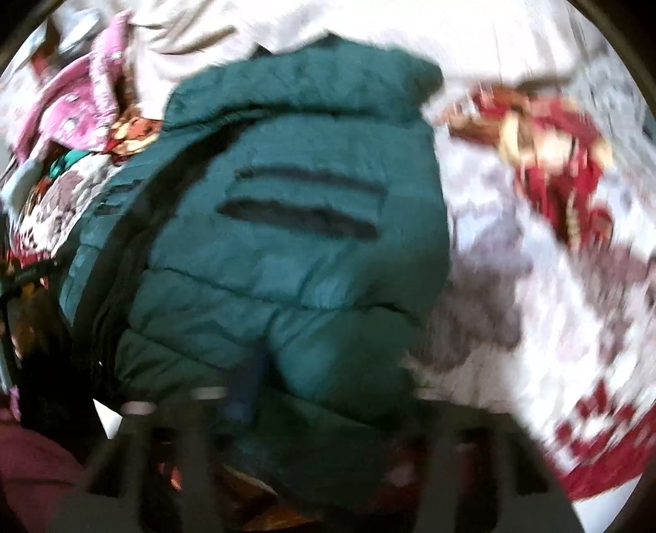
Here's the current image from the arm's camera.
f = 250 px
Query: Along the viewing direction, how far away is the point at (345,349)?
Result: 10.3 cm
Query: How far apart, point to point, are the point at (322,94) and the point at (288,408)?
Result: 30.1 cm
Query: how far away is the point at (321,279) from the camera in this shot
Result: 12.3 cm
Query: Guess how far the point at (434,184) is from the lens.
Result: 15.3 cm
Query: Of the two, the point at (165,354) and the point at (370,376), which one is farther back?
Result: the point at (165,354)
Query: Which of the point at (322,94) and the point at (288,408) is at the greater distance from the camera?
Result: the point at (322,94)
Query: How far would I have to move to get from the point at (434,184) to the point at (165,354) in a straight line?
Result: 20.6 cm
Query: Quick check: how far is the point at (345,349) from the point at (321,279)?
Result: 3.7 cm
